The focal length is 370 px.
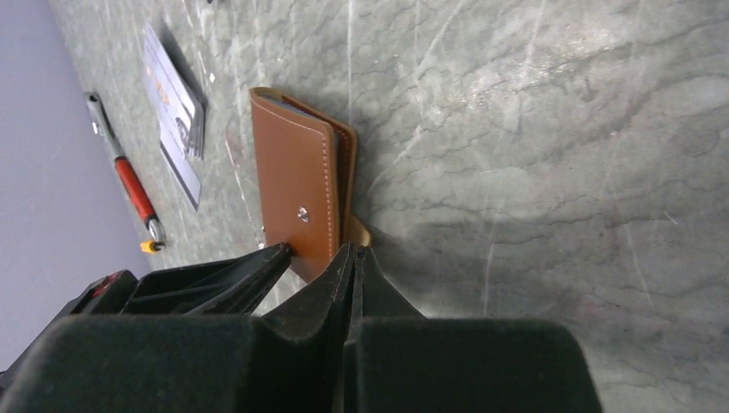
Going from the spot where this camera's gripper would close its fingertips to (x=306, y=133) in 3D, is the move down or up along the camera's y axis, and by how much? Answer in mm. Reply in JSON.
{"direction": "up", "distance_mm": 48}

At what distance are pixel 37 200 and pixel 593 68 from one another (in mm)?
782

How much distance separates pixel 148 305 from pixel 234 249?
13.9 cm

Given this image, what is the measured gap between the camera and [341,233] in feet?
0.581

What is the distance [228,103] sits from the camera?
0.811 ft

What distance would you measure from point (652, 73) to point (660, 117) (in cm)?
1.0

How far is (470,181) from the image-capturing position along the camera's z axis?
0.429ft

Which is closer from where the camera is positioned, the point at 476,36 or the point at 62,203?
the point at 476,36

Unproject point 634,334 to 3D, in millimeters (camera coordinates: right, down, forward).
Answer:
(76, 37, 107)

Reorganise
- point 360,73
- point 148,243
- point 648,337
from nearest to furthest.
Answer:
point 648,337 → point 360,73 → point 148,243

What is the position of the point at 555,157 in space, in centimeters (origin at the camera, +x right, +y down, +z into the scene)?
(5.3, -1.4, 10.8)

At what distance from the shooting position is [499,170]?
0.122m

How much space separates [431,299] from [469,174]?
6.3cm

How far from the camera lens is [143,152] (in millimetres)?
450

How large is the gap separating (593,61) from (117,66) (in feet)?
1.585

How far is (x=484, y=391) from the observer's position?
1.15 inches

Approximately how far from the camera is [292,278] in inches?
10.15

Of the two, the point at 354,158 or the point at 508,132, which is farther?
the point at 354,158

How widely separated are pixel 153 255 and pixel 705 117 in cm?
69.9

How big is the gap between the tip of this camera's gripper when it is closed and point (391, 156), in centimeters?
4.2

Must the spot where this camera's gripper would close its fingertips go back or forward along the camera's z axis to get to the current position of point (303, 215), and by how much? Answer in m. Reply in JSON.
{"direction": "forward", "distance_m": 0.038}

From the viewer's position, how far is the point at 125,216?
2.228ft

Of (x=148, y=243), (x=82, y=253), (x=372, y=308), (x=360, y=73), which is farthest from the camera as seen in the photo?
(x=82, y=253)

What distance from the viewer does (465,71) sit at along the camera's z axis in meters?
0.120

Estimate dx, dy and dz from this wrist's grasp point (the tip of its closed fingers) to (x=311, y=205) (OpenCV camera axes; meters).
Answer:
(-0.022, -0.018, 0.026)

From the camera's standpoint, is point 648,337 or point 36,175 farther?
point 36,175

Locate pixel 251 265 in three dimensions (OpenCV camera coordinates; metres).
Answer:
(-0.066, 0.033, 0.206)
